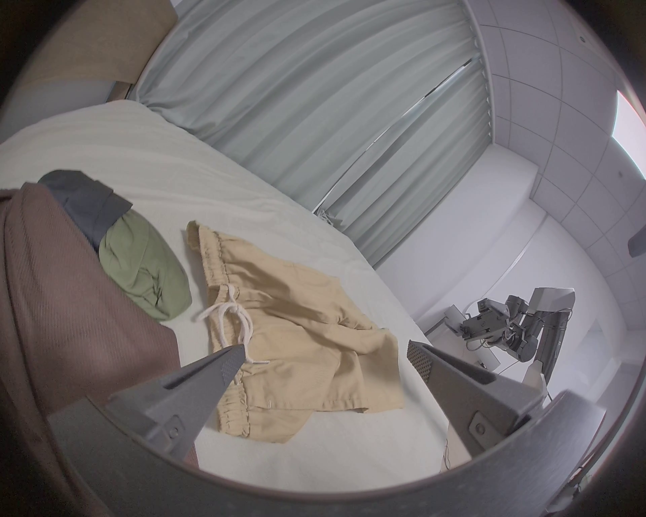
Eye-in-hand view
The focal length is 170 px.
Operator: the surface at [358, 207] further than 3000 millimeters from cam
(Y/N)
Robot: N
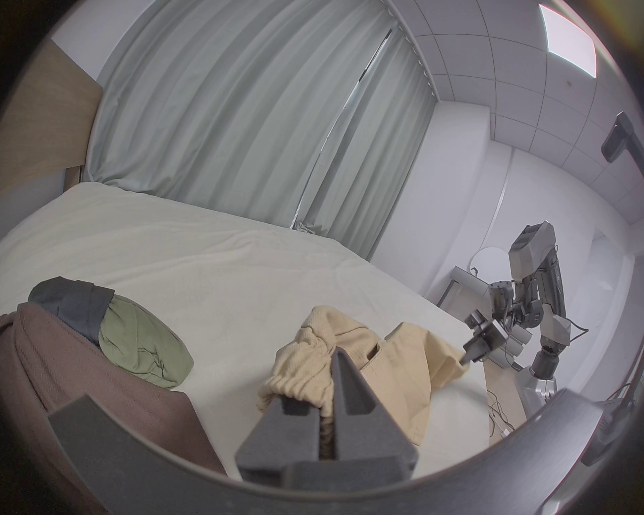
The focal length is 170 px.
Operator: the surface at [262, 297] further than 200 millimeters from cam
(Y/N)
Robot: Y
